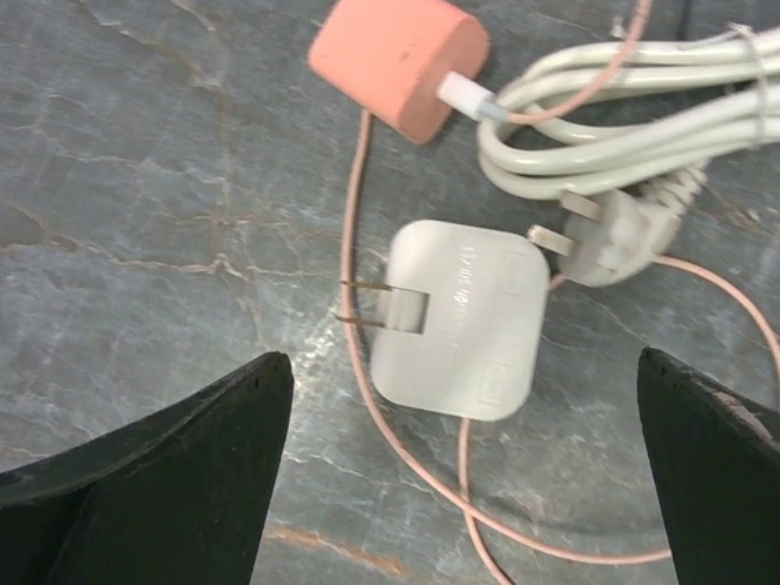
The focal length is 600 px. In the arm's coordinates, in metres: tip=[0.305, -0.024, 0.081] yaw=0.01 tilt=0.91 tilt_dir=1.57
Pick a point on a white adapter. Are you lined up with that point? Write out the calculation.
White adapter: at (467, 280)
Going straight down, the gripper lands at: (461, 351)
Offset right in the image ≈ 0.002 m
Offset up in the image ≈ 0.024 m
Image right, in the arm's axes = (cos(yaw), sin(yaw)) = (cos(0.01), sin(0.01)) = (1.000, 0.010)
Image up, in the arm's axes = (-sin(yaw), cos(yaw)) = (-0.010, 1.000)
Move = offset right × image right + offset up × image up = 0.002 × (1.000, 0.010) + 0.024 × (-0.010, 1.000) = (0.002, 0.024) m
Goal = tip + move = (0.305, -0.024) + (0.002, 0.024) = (0.307, 0.000) m
Distance to move = √(0.002² + 0.024²) = 0.024 m
Lined up (within 0.02 m)? 0.024 ≥ 0.02, so no
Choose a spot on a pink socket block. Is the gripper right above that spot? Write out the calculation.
Pink socket block: at (398, 39)
Going straight down, the gripper lands at: (461, 351)
Offset right in the image ≈ -0.019 m
Offset up in the image ≈ 0.097 m
Image right, in the arm's axes = (cos(yaw), sin(yaw)) = (cos(0.01), sin(0.01)) = (1.000, 0.010)
Image up, in the arm's axes = (-sin(yaw), cos(yaw)) = (-0.010, 1.000)
Move = offset right × image right + offset up × image up = -0.019 × (1.000, 0.010) + 0.097 × (-0.010, 1.000) = (-0.020, 0.097) m
Goal = tip + move = (0.305, -0.024) + (-0.020, 0.097) = (0.285, 0.073) m
Distance to move = √((-0.020)² + 0.097²) = 0.099 m
Lined up (within 0.02 m)? 0.099 ≥ 0.02, so no
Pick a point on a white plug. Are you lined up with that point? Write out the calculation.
White plug: at (621, 229)
Going straight down, the gripper lands at: (461, 351)
Offset right in the image ≈ 0.050 m
Offset up in the image ≈ 0.039 m
Image right, in the arm's axes = (cos(yaw), sin(yaw)) = (cos(0.01), sin(0.01)) = (1.000, 0.010)
Image up, in the arm's axes = (-sin(yaw), cos(yaw)) = (-0.010, 1.000)
Move = offset right × image right + offset up × image up = 0.050 × (1.000, 0.010) + 0.039 × (-0.010, 1.000) = (0.050, 0.040) m
Goal = tip + move = (0.305, -0.024) + (0.050, 0.040) = (0.355, 0.016) m
Distance to move = √(0.050² + 0.040²) = 0.064 m
Lined up (within 0.02 m)? 0.064 ≥ 0.02, so no
